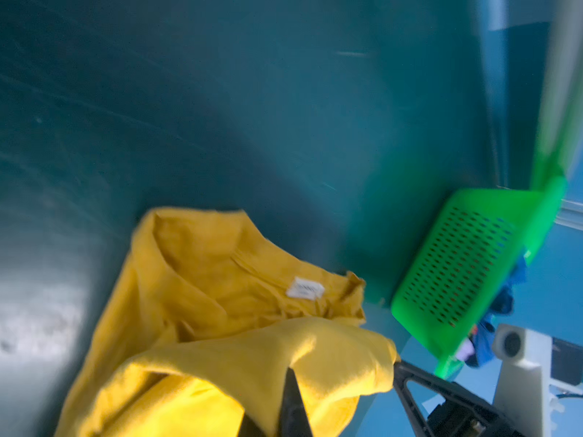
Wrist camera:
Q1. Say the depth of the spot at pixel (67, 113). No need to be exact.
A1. 8 cm.

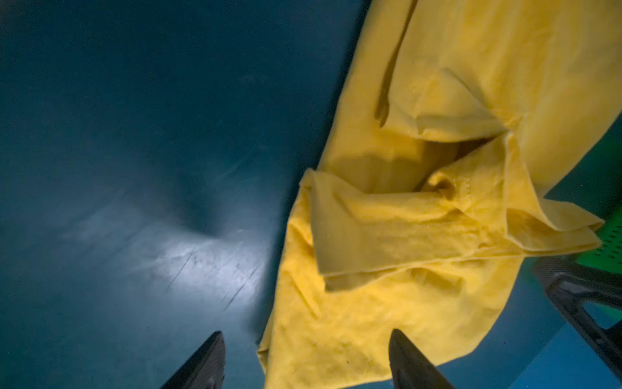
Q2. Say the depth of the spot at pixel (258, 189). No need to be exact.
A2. 12 cm.

